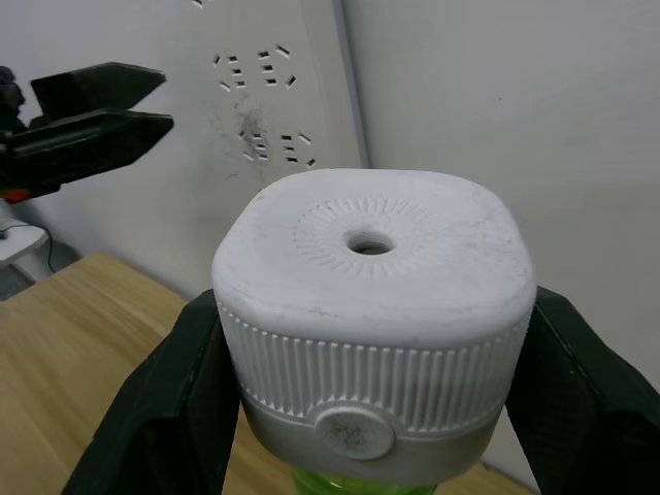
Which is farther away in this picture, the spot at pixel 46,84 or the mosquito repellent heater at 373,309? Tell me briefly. The spot at pixel 46,84 lies farther out.
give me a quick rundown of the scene A white ribbed device with a hole in its top sits between two black gripper fingers, with something bright green showing just beneath it. Below is a light wood-grain surface, and behind is a pale wall with a light panel that has small slots in it. Another pair of dark pointed fingers reaches in from the left.
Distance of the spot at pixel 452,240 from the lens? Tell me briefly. It's 7.3 centimetres away.
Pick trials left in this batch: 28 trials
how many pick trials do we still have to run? 28 trials
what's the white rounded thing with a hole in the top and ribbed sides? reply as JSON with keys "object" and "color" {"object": "plug-in style liquid vaporizer, likely a mosquito repellent heater", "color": "white"}
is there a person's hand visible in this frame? No, no hand in view.
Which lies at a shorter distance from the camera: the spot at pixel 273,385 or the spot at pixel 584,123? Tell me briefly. It's the spot at pixel 273,385.
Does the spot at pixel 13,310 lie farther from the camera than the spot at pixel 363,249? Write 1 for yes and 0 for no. 1
